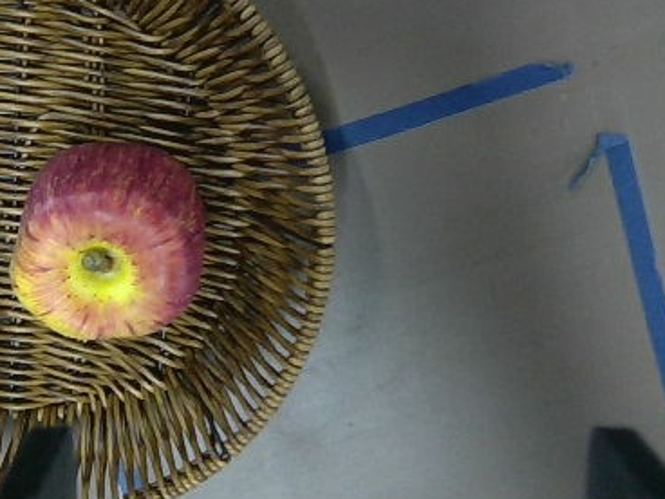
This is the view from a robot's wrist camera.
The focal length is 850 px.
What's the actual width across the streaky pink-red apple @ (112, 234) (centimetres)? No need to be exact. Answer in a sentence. To grasp the streaky pink-red apple @ (112, 234), the gripper must open about 6 centimetres.
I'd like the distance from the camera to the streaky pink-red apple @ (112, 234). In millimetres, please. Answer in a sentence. The z-distance from the camera to the streaky pink-red apple @ (112, 234) is 273 millimetres.
